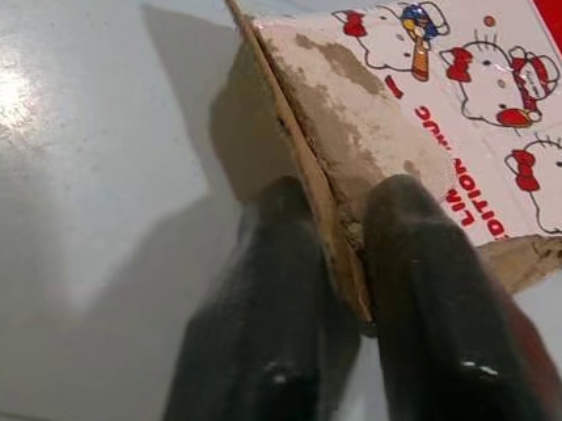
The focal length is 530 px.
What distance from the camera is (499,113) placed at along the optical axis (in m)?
0.148

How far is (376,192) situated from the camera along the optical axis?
10.3cm

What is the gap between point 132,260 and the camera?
97 millimetres

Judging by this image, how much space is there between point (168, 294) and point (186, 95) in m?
0.045

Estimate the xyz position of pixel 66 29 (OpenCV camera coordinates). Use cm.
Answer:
(-4.7, -3.9, 11.4)

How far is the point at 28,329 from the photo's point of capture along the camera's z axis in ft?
0.285

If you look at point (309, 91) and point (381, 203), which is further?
point (309, 91)

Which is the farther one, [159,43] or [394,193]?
[159,43]

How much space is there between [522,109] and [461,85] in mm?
20

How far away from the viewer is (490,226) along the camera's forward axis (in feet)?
0.427

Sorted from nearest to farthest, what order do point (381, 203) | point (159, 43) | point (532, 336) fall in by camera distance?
point (532, 336) → point (381, 203) → point (159, 43)

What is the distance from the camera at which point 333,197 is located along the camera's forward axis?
109 mm

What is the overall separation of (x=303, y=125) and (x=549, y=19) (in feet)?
0.294

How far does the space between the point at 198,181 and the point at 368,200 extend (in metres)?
0.034

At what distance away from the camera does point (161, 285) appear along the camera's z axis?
0.097 metres

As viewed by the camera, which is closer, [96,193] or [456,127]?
[96,193]

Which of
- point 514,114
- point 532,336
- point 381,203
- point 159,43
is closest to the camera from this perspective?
point 532,336

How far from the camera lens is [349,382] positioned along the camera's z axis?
0.318ft

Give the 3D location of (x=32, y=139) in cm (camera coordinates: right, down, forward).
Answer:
(-4.7, -1.4, 10.1)

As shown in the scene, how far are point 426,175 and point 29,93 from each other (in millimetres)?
89

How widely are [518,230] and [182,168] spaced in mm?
85

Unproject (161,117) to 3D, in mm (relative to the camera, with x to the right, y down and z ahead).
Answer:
(-25, -20, 112)

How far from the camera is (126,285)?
0.095 metres
